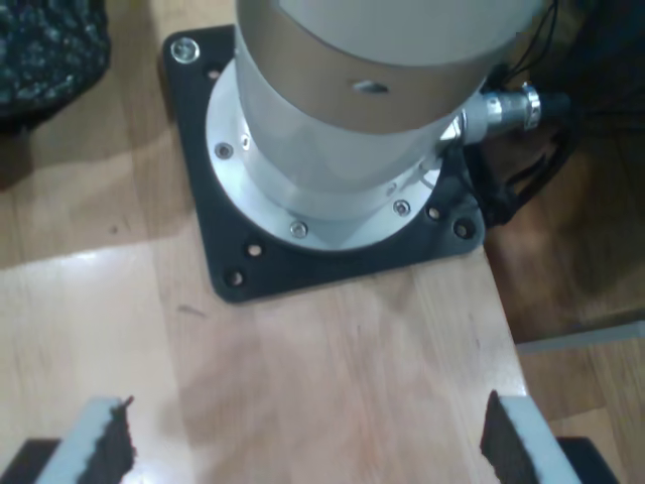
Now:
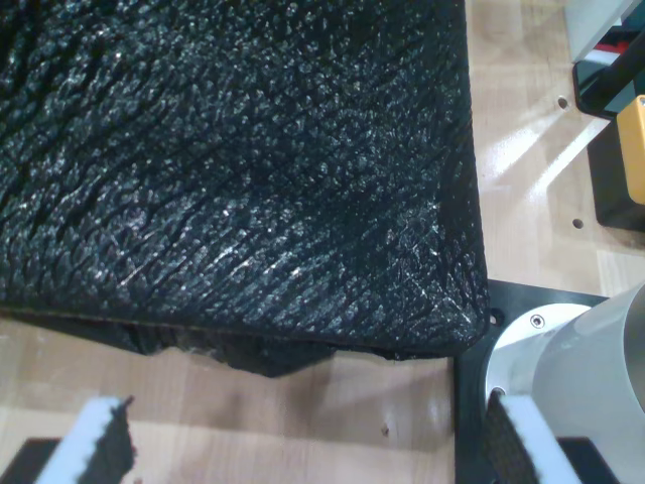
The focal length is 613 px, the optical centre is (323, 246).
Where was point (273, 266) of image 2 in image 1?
out of view
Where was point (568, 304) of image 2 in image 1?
hidden
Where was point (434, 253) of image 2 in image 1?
out of view
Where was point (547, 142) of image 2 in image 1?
out of view
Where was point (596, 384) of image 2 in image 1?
[248, 87]
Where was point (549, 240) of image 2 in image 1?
out of view
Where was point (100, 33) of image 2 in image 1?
out of view
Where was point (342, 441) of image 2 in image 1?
[65, 255]
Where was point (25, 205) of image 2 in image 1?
out of view
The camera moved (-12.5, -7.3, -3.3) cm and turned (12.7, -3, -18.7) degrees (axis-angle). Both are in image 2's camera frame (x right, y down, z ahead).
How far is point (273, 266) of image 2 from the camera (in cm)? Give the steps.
Match in image 1: out of view, so can't triangulate
Depth ≈ 26.2 cm
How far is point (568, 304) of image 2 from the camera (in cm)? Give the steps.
Match in image 1: hidden, so can't triangulate
Depth ≈ 37.4 cm
